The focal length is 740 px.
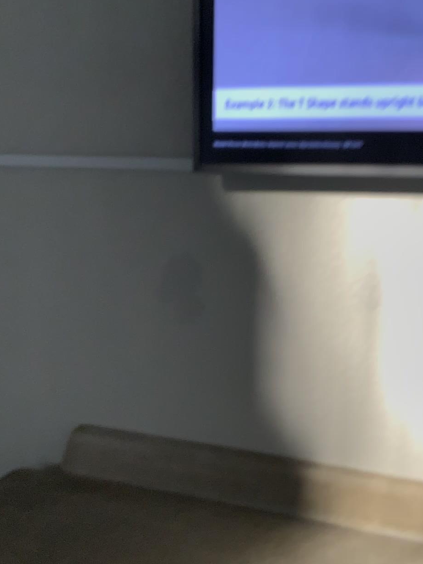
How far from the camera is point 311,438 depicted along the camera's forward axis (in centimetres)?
202

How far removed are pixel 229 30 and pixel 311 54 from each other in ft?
0.70

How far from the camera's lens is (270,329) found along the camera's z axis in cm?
201

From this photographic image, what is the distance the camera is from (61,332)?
225 cm

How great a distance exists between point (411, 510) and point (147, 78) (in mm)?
1329

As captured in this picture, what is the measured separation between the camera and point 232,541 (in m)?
1.90

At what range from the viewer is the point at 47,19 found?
6.73ft

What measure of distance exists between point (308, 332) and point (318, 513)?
501mm

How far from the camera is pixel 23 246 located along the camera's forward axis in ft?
7.33

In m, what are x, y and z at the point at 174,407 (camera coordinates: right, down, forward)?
(-0.11, 0.37, 2.16)

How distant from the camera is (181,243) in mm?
2049

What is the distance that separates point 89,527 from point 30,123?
115 centimetres

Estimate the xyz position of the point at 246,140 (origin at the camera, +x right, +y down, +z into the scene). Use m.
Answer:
(0.09, -0.35, 1.84)

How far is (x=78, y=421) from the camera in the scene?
2.29m

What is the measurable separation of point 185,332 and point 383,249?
0.60 m

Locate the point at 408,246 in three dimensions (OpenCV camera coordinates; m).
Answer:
(0.48, -0.09, 1.83)

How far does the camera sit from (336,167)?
71.1 inches

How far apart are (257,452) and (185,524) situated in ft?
0.93
